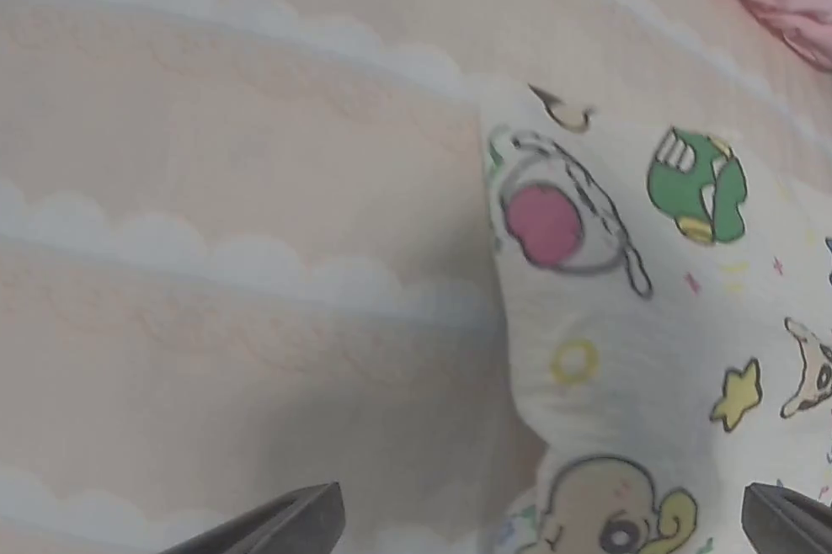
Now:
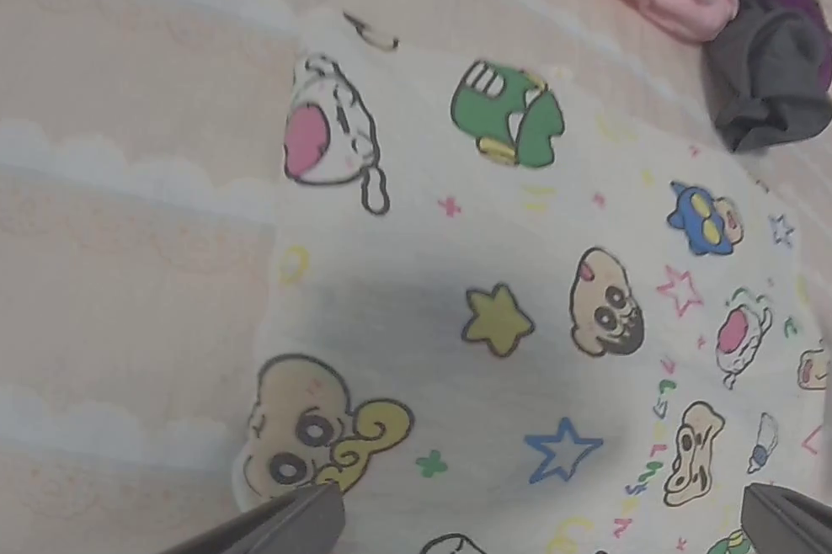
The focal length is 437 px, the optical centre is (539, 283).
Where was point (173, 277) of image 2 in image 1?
[369, 393]
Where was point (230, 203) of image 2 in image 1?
[423, 308]
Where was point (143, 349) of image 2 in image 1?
[344, 469]
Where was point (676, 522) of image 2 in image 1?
out of view
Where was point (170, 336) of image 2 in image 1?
[371, 453]
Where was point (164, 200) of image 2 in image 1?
[352, 310]
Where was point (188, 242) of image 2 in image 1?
[382, 355]
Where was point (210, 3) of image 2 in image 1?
[370, 63]
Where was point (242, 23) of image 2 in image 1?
[411, 87]
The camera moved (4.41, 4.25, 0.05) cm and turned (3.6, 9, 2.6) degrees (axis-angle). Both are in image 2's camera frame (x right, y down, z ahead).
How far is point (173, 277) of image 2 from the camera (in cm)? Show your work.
Match in image 1: (369, 393)
Lens distortion: too large to triangulate
Estimated depth ~ 10.5 cm
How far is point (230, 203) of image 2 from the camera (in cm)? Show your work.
Match in image 1: (423, 308)
Lens distortion: too large to triangulate
Estimated depth ~ 11.9 cm
